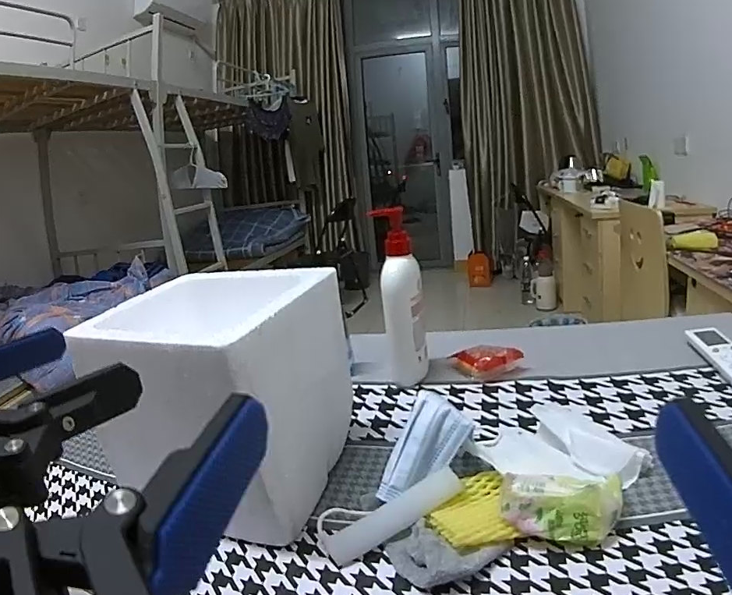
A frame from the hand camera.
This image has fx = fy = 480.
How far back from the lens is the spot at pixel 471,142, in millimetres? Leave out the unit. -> 3700
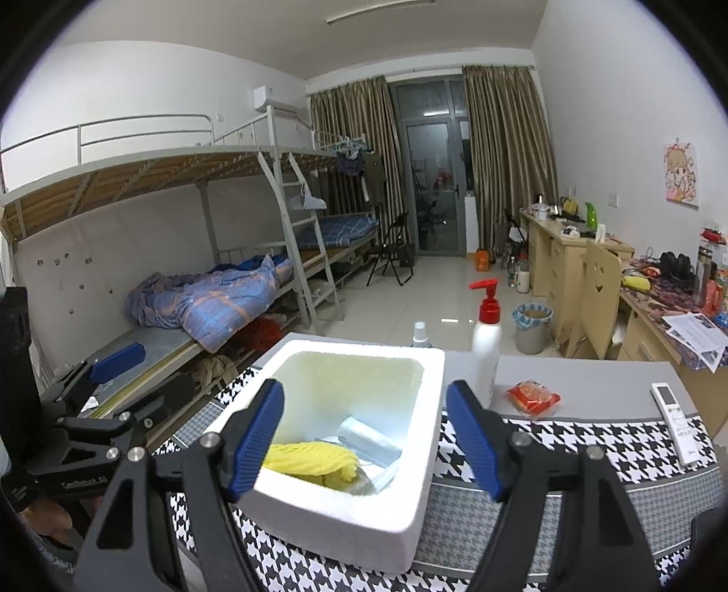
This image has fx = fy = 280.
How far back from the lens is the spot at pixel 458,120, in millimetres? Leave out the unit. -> 2985
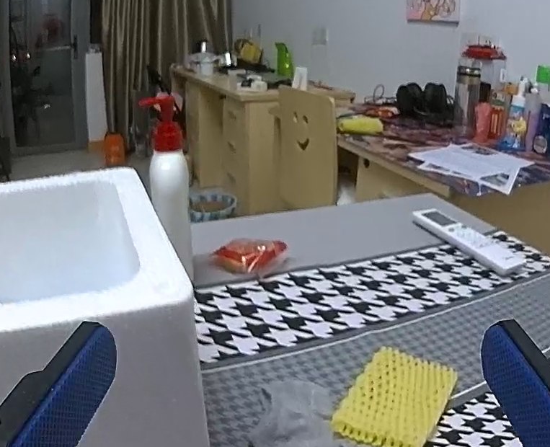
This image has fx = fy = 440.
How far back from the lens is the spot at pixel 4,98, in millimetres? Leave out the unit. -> 3279
